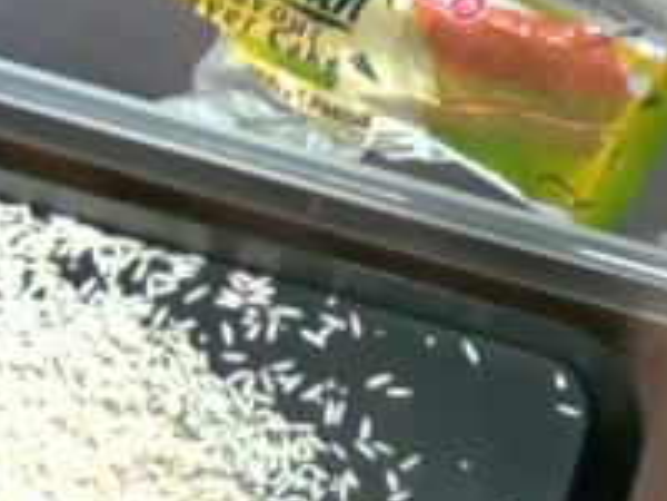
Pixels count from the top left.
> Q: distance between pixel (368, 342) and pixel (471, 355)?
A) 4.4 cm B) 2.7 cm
B
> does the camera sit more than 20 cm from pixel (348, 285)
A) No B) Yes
B
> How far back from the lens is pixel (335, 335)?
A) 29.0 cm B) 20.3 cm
A
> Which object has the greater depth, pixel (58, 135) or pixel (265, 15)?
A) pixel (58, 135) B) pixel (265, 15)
A
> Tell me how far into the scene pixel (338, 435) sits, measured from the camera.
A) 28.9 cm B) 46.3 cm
A
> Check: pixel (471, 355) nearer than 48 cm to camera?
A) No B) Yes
B
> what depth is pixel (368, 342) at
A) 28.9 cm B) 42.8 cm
A
